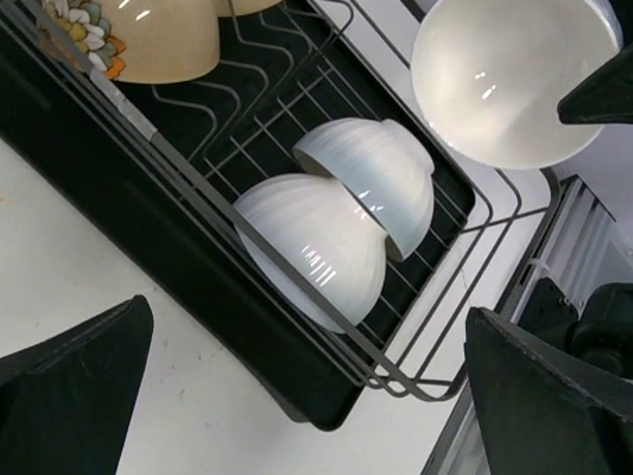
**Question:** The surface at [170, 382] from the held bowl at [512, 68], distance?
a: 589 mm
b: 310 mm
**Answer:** b: 310 mm

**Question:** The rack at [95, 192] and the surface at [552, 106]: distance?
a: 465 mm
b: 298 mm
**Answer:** b: 298 mm

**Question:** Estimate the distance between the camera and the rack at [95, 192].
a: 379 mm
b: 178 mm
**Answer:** a: 379 mm

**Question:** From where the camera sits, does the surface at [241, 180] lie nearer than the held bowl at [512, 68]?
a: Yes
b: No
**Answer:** b: No

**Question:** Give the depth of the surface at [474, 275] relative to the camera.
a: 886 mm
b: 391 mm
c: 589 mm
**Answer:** c: 589 mm

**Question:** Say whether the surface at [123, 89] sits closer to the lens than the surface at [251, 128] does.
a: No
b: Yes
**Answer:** b: Yes

